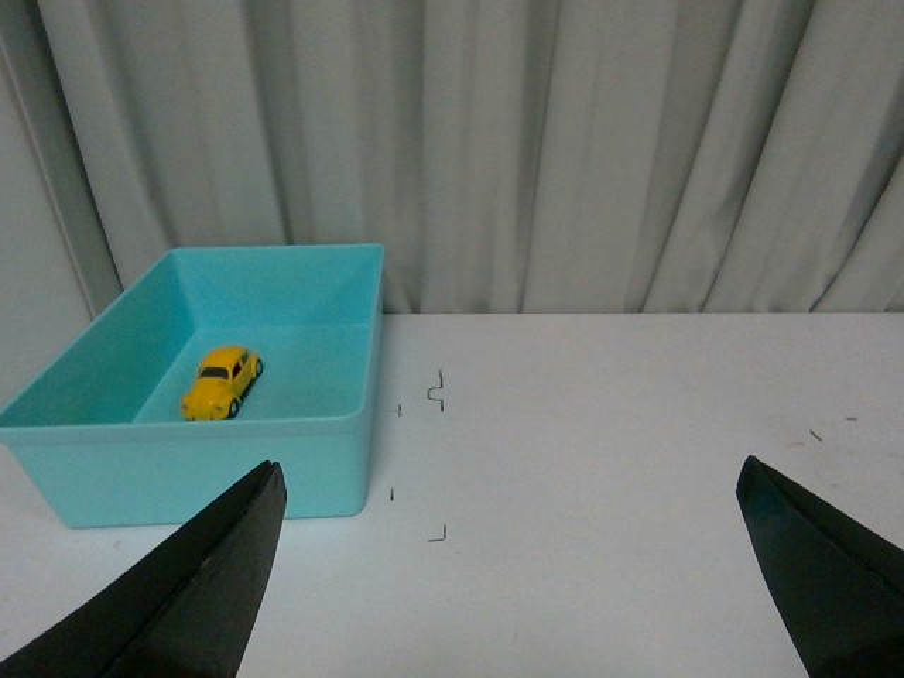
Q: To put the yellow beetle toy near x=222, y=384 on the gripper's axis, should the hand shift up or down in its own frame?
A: down
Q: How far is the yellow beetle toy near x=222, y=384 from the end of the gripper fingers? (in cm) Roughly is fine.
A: 44 cm
